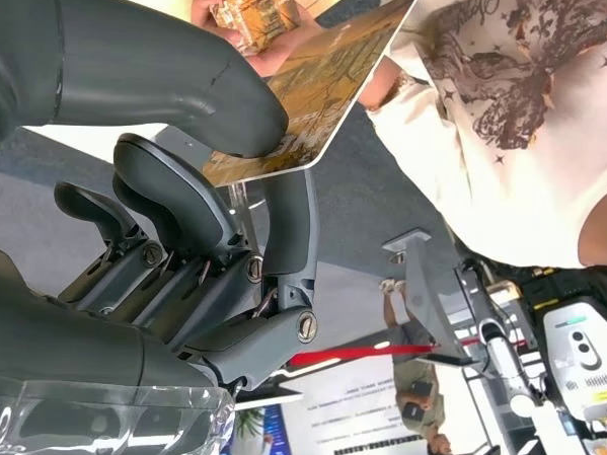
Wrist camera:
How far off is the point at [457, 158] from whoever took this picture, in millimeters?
685 mm

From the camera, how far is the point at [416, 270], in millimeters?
3388 mm

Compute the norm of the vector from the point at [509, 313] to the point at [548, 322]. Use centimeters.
17.6 cm

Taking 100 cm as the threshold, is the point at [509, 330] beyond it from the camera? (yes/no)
yes

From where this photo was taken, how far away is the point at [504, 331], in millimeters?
1814 mm

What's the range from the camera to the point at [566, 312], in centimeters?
165.4 cm

